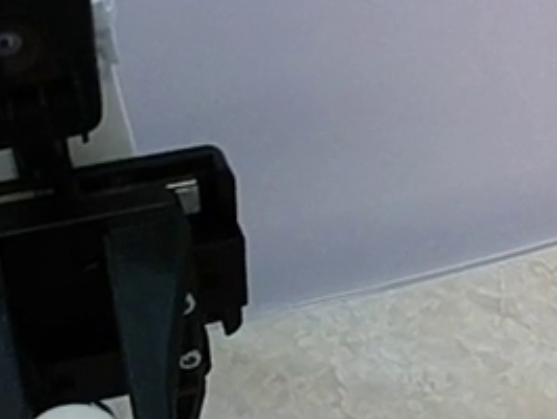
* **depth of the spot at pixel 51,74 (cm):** 14
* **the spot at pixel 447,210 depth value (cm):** 79
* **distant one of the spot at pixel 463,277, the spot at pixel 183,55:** spot at pixel 463,277
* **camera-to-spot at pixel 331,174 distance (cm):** 72
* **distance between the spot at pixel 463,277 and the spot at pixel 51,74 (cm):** 68
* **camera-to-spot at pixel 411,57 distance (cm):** 67
